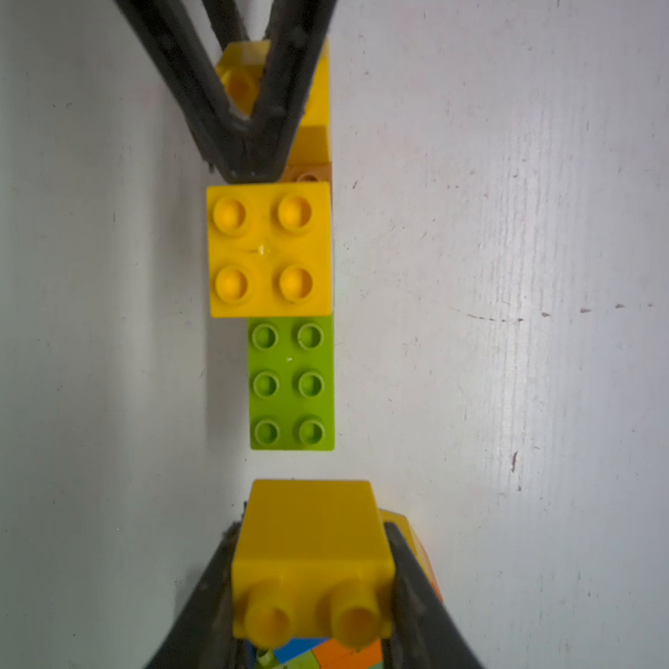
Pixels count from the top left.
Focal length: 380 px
The sideways correction needed to align the end effector with the yellow square brick at (311, 580) is 0.1 centimetres to the left.
The lateral and vertical move bringing the gripper in line with the green brick at (291, 382) is 0.7 centimetres to the left and 2.5 centimetres up.
The approach-axis offset between the TCP and the green brick at (291, 382) is 3.0 centimetres.
